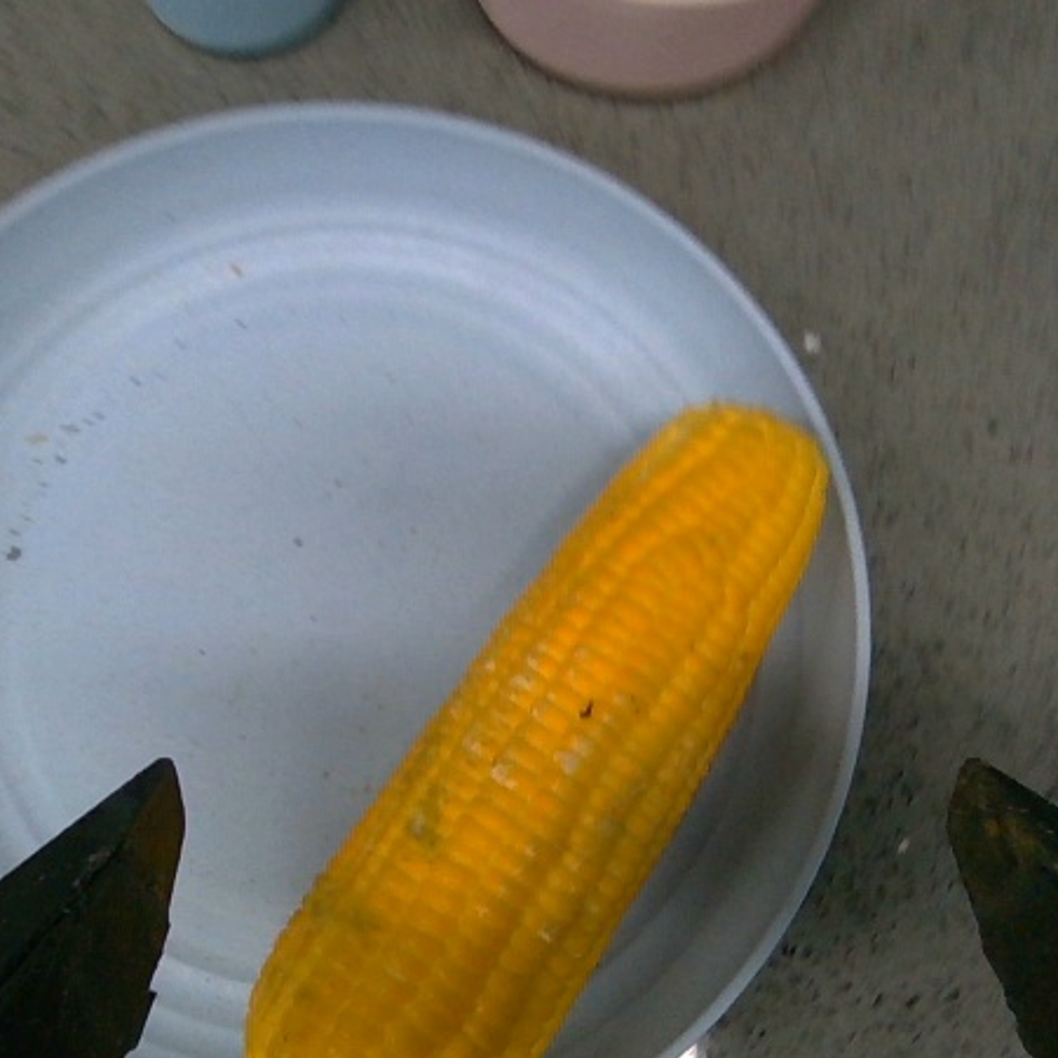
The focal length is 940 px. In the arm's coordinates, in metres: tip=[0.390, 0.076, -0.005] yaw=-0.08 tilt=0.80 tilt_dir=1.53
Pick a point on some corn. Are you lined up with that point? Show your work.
Corn: pixel (428, 972)
Going straight down, the gripper lands at: (531, 803)
Gap right in the picture ≈ -0.017 m
Gap up in the picture ≈ -0.026 m
Picture right, in the arm's axes = (cos(yaw), sin(yaw)) = (cos(-0.08), sin(-0.08)) = (0.997, -0.080)
Picture up, in the arm's axes = (-sin(yaw), cos(yaw)) = (0.080, 0.997)
Move = gap right × picture right + gap up × picture up = -0.017 × (0.997, -0.080) + (-0.026) × (0.080, 0.997) = (-0.019, -0.025) m
New position = tip + move = (0.390, 0.076) + (-0.019, -0.025) = (0.371, 0.051) m
Length of the move = √((-0.019)² + (-0.025)²) = 0.031 m
Lined up (within 0.02 m)? 0.031 ≥ 0.02, so no
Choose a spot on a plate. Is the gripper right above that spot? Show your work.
Plate: pixel (193, 475)
Going straight down, the gripper lands at: (531, 803)
Gap right in the picture ≈ -0.078 m
Gap up in the picture ≈ 0.076 m
Picture right, in the arm's axes = (cos(yaw), sin(yaw)) = (cos(-0.08), sin(-0.08)) = (0.997, -0.080)
Picture up, in the arm's axes = (-sin(yaw), cos(yaw)) = (0.080, 0.997)
Move = gap right × picture right + gap up × picture up = -0.078 × (0.997, -0.080) + 0.076 × (0.080, 0.997) = (-0.072, 0.082) m
New position = tip + move = (0.390, 0.076) + (-0.072, 0.082) = (0.318, 0.158) m
Length of the move = √((-0.072)² + 0.082²) = 0.109 m
Lined up (within 0.02 m)? 0.109 ≥ 0.02, so no
